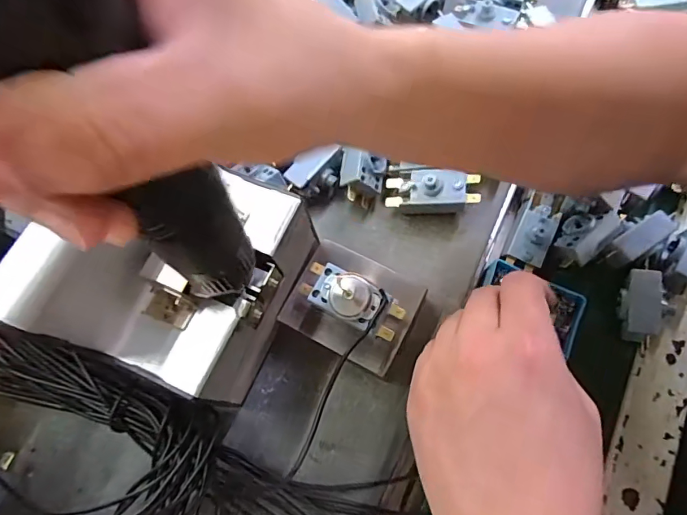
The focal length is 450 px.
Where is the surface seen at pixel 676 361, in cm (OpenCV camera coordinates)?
(23.7, 7.4, 31.8)

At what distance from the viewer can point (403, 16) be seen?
38.1 centimetres

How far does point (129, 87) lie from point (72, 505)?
1.032 ft

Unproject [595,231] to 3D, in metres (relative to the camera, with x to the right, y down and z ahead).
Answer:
(0.187, -0.019, 0.333)

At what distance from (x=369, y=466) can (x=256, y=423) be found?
7.8 cm

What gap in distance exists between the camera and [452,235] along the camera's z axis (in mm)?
335

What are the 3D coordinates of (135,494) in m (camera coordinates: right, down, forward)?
(-0.113, 0.129, 0.247)

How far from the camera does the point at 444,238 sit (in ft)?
1.100

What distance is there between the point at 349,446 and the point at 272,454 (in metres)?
0.050

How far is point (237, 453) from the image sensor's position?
0.936 feet

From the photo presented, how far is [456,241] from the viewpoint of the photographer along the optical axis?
334 millimetres

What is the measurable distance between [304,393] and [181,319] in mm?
105

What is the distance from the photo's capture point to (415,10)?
382 millimetres

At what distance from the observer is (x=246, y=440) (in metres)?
0.291

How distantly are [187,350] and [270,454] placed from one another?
0.316 feet

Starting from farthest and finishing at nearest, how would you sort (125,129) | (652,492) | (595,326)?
1. (595,326)
2. (652,492)
3. (125,129)

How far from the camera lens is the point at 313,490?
278mm

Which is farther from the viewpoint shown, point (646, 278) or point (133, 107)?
point (646, 278)

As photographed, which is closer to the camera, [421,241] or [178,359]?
[178,359]

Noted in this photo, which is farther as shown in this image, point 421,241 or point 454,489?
point 421,241

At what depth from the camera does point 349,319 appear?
0.905 ft

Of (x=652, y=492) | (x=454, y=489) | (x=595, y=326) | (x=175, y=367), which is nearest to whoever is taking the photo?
(x=454, y=489)

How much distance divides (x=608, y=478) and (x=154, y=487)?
0.931 feet
